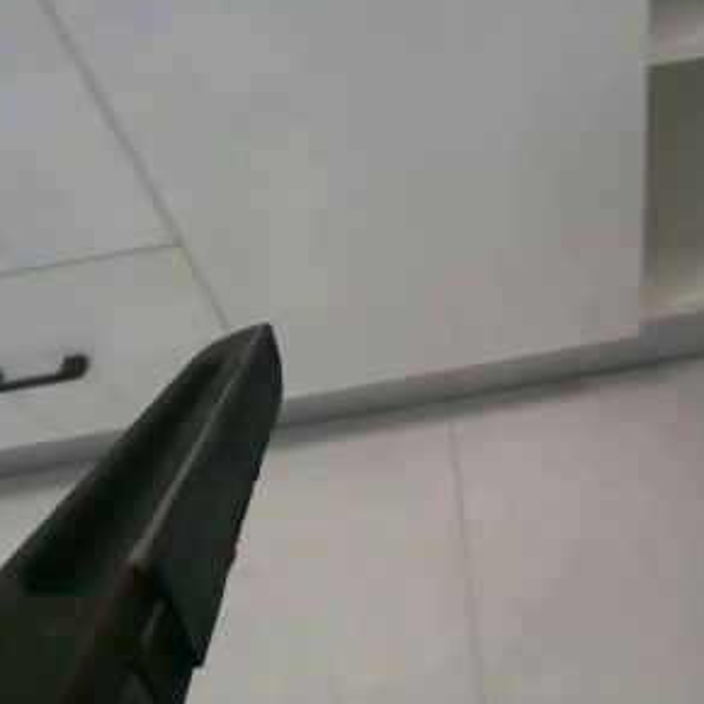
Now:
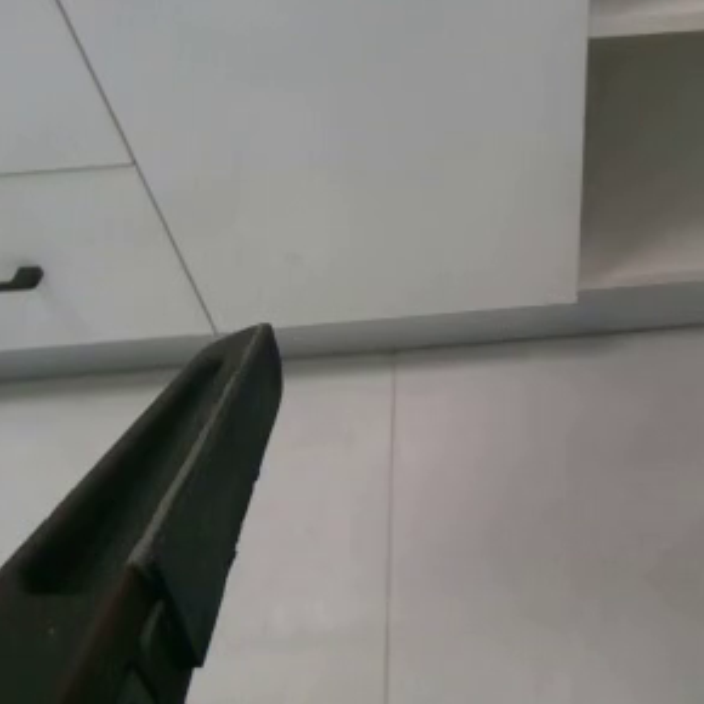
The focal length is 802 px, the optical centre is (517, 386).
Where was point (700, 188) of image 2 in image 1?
out of view
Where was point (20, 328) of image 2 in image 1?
[69, 418]
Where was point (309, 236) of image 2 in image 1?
[363, 297]
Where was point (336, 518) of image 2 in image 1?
[413, 584]
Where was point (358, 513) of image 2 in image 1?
[435, 576]
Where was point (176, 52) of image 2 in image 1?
[218, 125]
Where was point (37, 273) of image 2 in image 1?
[83, 361]
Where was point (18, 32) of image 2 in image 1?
[53, 122]
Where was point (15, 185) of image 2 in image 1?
[57, 276]
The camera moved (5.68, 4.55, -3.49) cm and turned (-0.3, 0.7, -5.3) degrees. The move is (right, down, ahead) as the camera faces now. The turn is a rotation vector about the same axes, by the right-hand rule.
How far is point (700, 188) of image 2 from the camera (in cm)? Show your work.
Match in image 1: out of view, so can't triangulate
Depth ≈ 94.2 cm
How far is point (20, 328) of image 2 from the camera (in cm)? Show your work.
Match in image 1: (69, 418)
Lens distortion: small
Corrected for the turn = (69, 418) rotated by (0.3, -0.7, 5.3) degrees = (55, 372)
Parallax in y = 372 − 328 = 44 px
Pixels from centre = 372 − 386 = -14 px
Depth = (focal length × move down − pixels from centre × move ahead) / parallax = (802 × 4.55 − (-14) × (-3.49)) / 44 = (3649.1 − 48.86) / 44 = 3600.24 / 44 = 81.8 cm
